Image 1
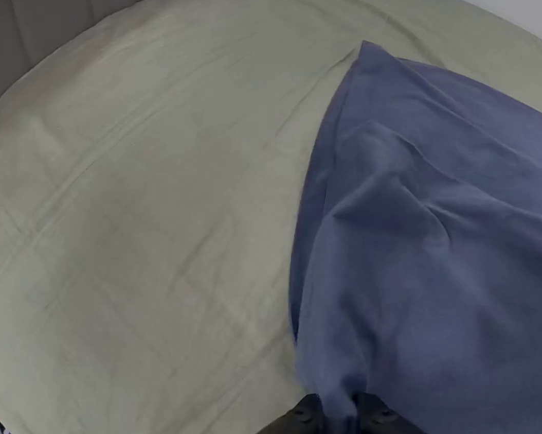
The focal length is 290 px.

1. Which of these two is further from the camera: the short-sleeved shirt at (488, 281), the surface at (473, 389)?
short-sleeved shirt at (488, 281)
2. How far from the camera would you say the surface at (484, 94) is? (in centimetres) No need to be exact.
22
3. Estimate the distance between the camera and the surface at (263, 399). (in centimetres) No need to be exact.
10
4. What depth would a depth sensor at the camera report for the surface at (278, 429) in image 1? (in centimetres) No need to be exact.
7
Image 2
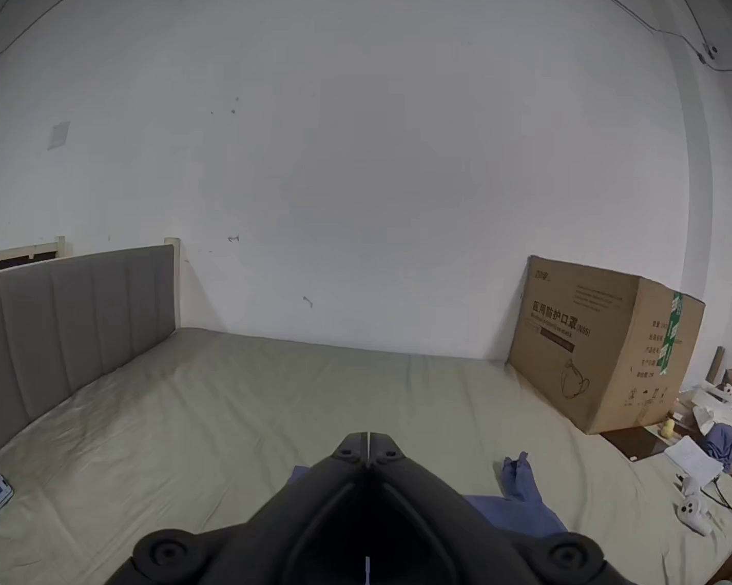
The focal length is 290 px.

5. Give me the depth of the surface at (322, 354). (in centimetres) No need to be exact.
106
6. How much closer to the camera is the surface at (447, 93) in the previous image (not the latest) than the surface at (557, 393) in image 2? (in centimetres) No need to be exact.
62
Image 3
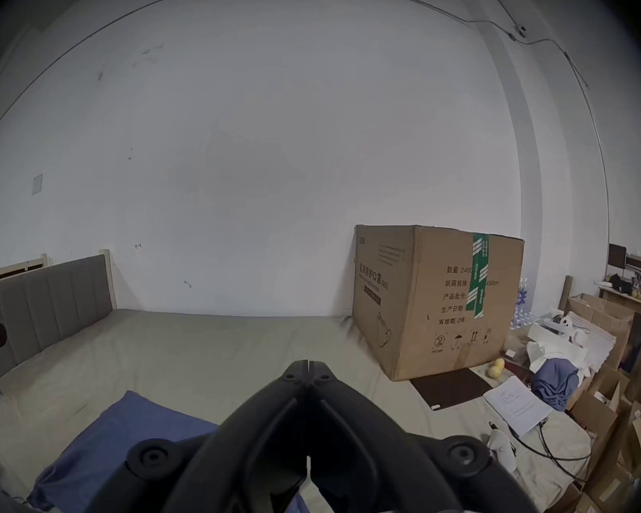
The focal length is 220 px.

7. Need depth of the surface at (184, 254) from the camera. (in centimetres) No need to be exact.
108
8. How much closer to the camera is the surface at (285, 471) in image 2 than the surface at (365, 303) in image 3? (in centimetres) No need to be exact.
53
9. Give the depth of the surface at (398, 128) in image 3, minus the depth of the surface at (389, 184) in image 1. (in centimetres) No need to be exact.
100
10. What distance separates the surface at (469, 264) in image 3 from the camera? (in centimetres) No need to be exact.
61
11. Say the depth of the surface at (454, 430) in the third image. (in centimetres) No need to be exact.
39
